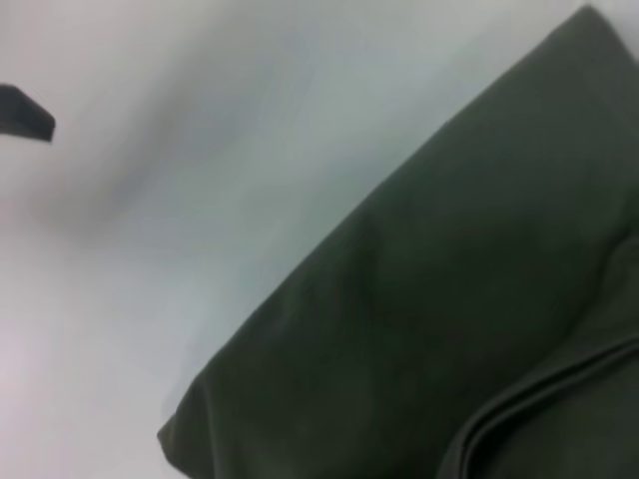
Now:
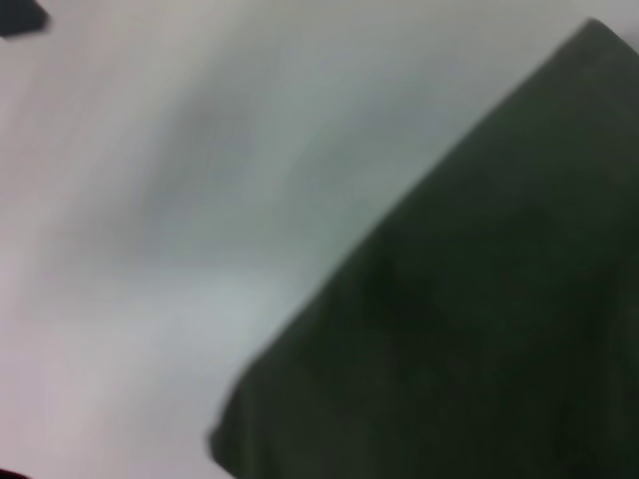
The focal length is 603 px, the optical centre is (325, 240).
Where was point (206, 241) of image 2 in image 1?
[156, 220]
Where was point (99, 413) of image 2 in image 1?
[28, 404]
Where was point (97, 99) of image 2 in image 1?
[13, 40]
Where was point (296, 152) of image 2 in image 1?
[264, 126]
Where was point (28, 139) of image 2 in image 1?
out of view
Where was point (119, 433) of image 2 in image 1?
[54, 426]
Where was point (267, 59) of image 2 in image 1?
[229, 15]
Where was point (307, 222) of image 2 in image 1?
[276, 205]
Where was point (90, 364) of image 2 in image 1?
[15, 350]
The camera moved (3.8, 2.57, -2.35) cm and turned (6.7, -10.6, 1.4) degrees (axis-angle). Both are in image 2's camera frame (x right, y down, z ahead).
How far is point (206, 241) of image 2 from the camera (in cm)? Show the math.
In image 1: (156, 220)
Lens distortion: small
Without the rotation = (156, 220) rotated by (-6.7, 10.6, -1.4) degrees = (272, 293)
Parallax in x = 272 - 206 = 66 px
Pixels from centre = 272 - 325 = -53 px
Depth = (focal length * move right - pixels from centre * move ahead) / parallax = (603 * 3.8 - (-53) * (-2.35)) / 66 = (2291.4 - 124.55) / 66 = 2166.85 / 66 = 32.8 cm
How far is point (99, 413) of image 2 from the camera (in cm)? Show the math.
In image 1: (28, 404)
Lens distortion: small
Without the rotation = (28, 404) rotated by (-6.7, 10.6, -1.4) degrees = (153, 474)
Parallax in y = 474 - 413 = 61 px
Pixels from centre = 474 - 240 = 234 px
Depth = (focal length * move down - pixels from centre * move ahead) / parallax = (603 * 2.57 - 234 * (-2.35)) / 61 = (1549.71 - (-549.9)) / 61 = 2099.61 / 61 = 34.4 cm
